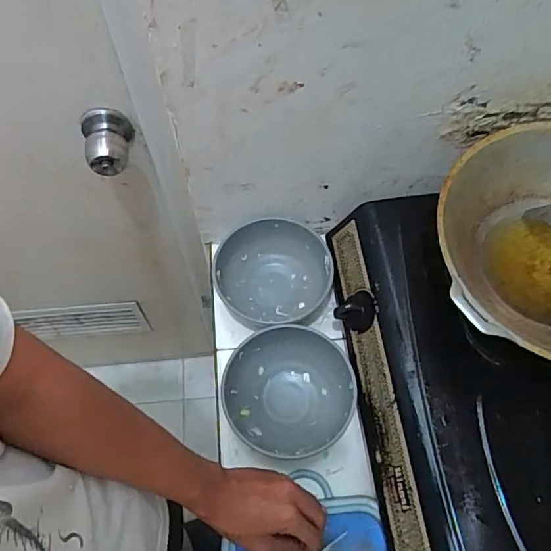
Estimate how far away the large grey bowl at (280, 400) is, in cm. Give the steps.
Edges: (220, 392), (356, 392)
True size ≈ 17.3 cm
Size in pixels = 356 − 220 = 136 px
Focal length ≈ 490 px
Distance = focal length × true size ÷ size in pixels = 490 × 17.3 ÷ 136 = 62.3 cm
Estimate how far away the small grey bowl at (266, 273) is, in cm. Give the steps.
Edges: (213, 273), (333, 273)
True size ≈ 17.2 cm
Size in pixels = 333 − 213 = 120 px
Distance = focal length × true size ÷ size in pixels = 490 × 17.2 ÷ 120 = 70.2 cm
